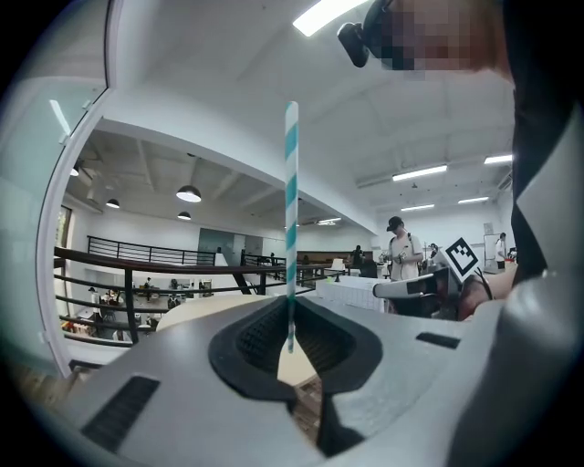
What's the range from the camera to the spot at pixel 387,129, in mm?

2096 mm

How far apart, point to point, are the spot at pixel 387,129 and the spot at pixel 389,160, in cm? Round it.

106 cm

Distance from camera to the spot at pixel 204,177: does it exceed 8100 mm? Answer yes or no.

no

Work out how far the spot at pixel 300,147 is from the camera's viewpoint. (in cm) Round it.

228 cm

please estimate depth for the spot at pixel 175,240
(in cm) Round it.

494 cm

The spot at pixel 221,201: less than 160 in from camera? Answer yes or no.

no

